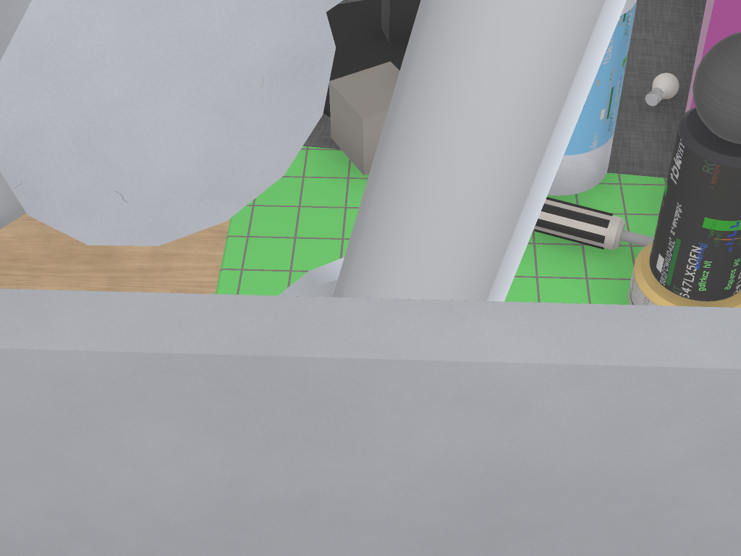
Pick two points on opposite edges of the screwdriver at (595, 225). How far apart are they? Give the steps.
Real size: about 2.7 cm
Endpoints: (590, 246), (599, 211)
Apparent size = sqrt((599 - 590)^2 + (246 - 211)^2) = 36 px
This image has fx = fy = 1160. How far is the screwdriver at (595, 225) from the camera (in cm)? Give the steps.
Depth = focal length * real size / apparent size = 1160 * 2.7 / 36 = 87.0 cm
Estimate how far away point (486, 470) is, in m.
0.301
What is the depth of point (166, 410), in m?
0.290
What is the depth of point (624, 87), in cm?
100.5
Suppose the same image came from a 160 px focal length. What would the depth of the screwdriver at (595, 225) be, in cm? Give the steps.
Depth = focal length * real size / apparent size = 160 * 2.7 / 36 = 12.0 cm
